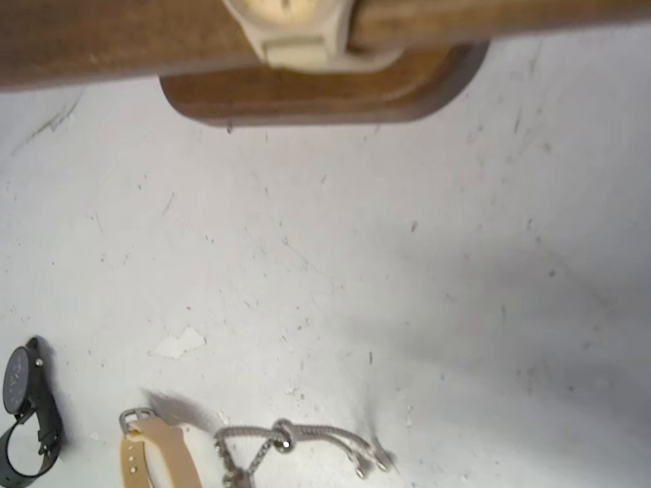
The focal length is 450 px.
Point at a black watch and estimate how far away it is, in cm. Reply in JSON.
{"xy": [27, 396], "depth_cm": 27.1}
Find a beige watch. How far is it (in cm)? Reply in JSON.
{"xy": [146, 432], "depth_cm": 20.5}
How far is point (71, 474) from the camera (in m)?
0.28
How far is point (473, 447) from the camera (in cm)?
14.4
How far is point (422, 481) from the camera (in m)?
0.15
